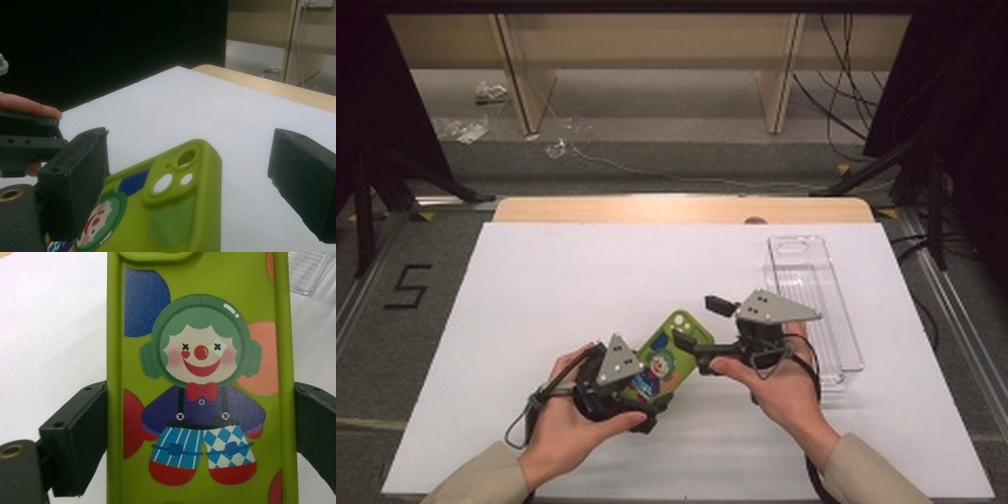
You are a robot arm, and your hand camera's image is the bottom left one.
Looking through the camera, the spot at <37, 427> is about 17.9 centimetres away.
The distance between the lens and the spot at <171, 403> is 8.5 centimetres.
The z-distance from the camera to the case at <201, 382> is 8.5 centimetres.
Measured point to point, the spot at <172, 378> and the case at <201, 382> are 1.1 centimetres apart.
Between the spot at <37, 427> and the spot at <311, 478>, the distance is 19.9 centimetres.
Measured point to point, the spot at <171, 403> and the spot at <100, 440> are 2.8 centimetres apart.
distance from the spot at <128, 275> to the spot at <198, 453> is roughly 7.1 centimetres
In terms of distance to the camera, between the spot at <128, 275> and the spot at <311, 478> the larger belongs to the spot at <311, 478>.
